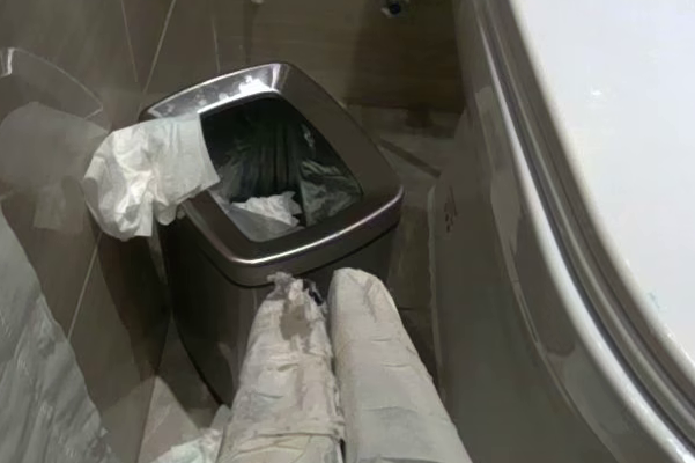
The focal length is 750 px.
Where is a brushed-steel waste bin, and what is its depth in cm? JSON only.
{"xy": [300, 162], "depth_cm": 73.2}
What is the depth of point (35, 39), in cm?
45.0
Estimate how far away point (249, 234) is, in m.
0.640
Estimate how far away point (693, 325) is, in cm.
35.6
